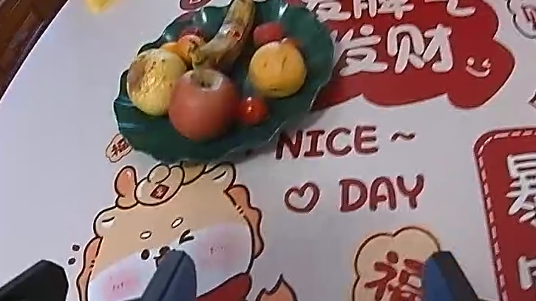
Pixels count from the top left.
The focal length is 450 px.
Suppose the image is mirrored so that its top and bottom trade places. Is the dark green plate @ (152,134) then on the left or right side? Left.
Poking the dark green plate @ (152,134) so it moves away from the image's vertical centre line: right or left side? Right.
